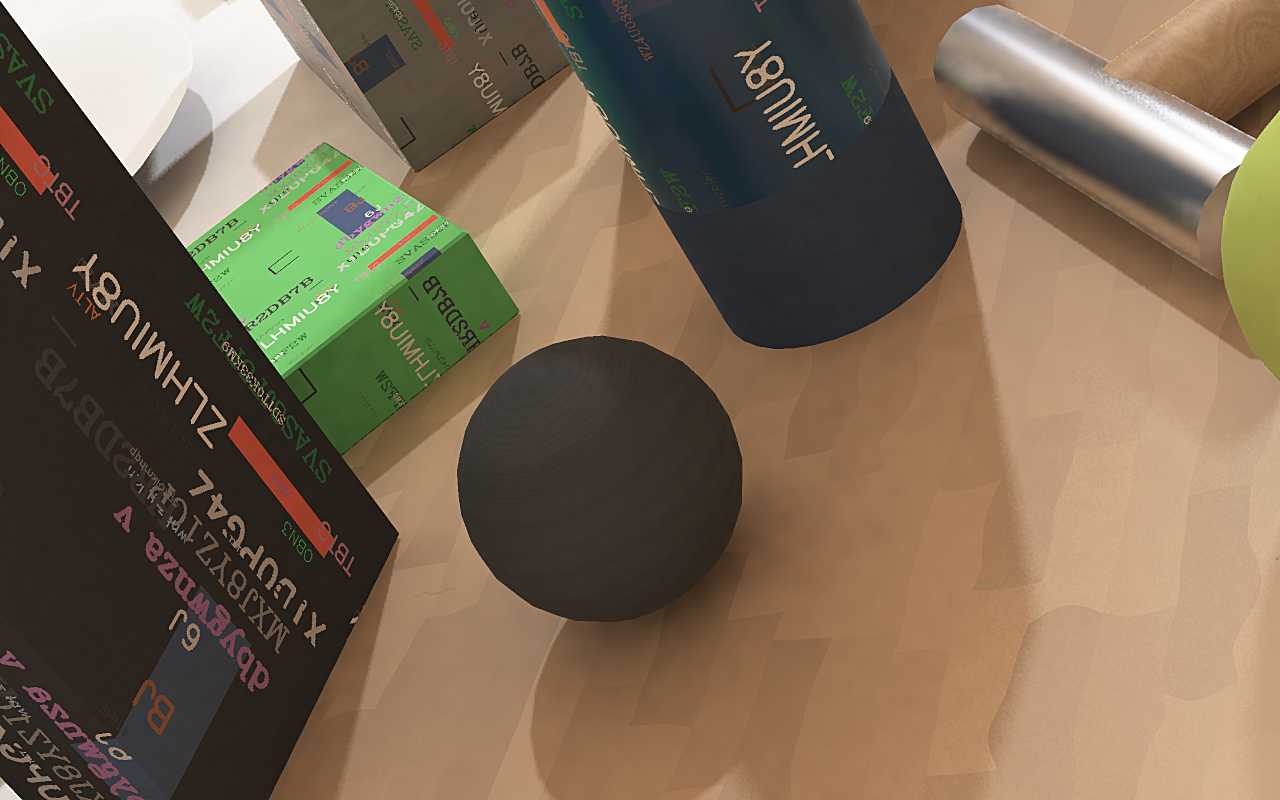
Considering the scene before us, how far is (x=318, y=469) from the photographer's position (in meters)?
0.52

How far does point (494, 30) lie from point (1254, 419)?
0.30 meters

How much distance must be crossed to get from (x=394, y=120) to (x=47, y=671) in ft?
0.86

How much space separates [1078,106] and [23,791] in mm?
259

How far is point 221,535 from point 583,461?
0.09m

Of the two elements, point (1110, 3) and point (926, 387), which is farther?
point (1110, 3)

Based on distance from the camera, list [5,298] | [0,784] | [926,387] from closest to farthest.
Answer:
[5,298], [926,387], [0,784]

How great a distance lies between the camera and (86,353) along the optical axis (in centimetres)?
46.8

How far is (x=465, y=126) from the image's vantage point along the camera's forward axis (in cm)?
68.2

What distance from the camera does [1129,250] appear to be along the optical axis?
19.38 inches

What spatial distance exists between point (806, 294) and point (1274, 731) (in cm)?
16.7

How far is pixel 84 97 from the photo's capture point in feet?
2.75

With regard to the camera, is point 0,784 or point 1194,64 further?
point 0,784

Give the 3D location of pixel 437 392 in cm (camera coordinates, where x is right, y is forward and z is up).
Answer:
(-5.0, 58.4, 0.2)

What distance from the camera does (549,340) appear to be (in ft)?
1.89

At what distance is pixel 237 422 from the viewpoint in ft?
1.65

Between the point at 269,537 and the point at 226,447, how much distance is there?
0.02 meters

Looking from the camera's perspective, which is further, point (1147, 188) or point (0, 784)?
point (0, 784)

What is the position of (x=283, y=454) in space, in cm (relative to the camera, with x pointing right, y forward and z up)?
(-7.7, 51.3, -1.2)

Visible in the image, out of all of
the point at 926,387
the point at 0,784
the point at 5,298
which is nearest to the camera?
the point at 5,298

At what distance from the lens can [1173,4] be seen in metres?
0.56

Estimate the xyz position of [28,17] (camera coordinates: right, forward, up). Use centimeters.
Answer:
(-25.0, 96.6, 15.6)

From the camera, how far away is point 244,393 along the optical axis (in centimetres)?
50.6
